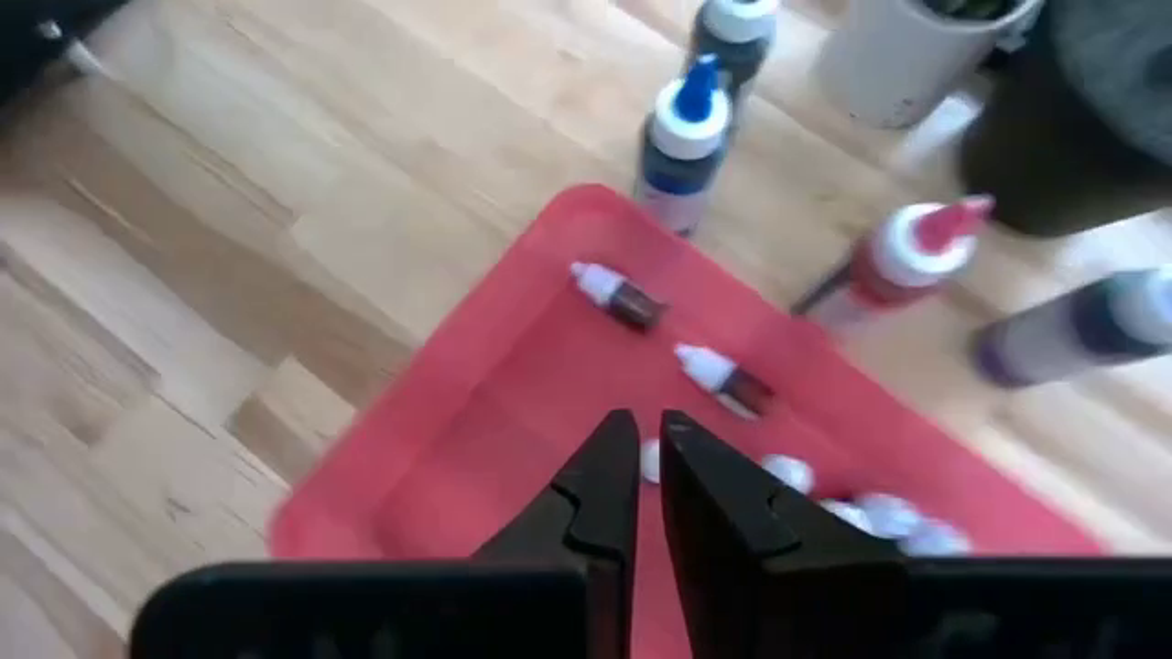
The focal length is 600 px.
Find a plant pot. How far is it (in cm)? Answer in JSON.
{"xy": [898, 57], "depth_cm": 28.6}
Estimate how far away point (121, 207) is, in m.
0.305
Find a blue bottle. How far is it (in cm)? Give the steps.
Location: (685, 127)
Endpoints: (643, 126), (725, 154)
Size in pixels = sqrt((725 - 643)^2 + (154 - 126)^2) = 87 px
Real size: about 3.4 cm
Depth = focal length * real size / size in pixels = 600 * 3.4 / 87 = 23.4 cm
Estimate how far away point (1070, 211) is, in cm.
27.4
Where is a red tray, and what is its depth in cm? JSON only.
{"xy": [449, 454], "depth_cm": 27.6}
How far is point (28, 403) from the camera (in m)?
0.277
